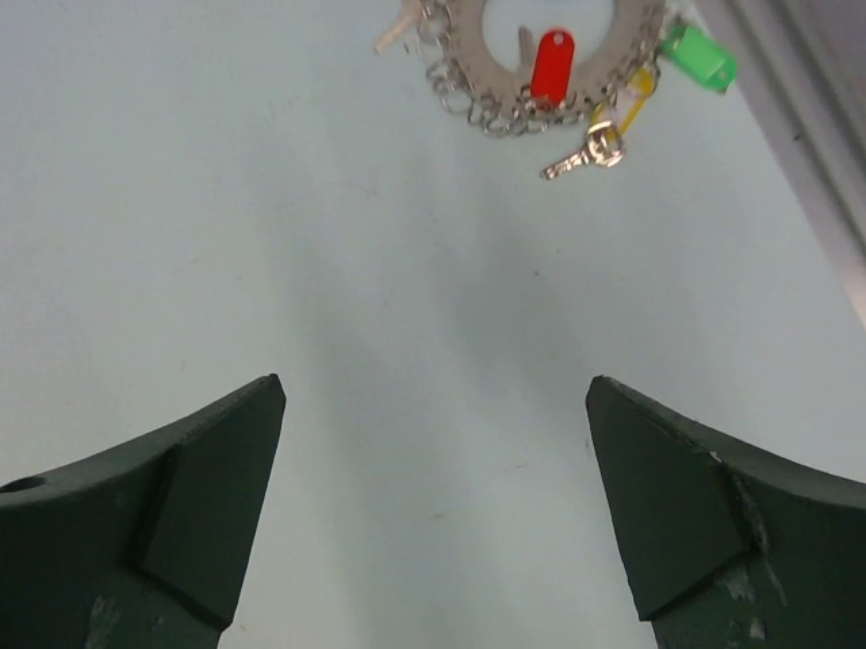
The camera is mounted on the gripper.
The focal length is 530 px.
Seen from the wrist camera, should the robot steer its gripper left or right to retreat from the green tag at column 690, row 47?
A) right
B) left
B) left
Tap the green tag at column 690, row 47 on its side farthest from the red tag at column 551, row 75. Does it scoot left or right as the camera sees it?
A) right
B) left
B) left
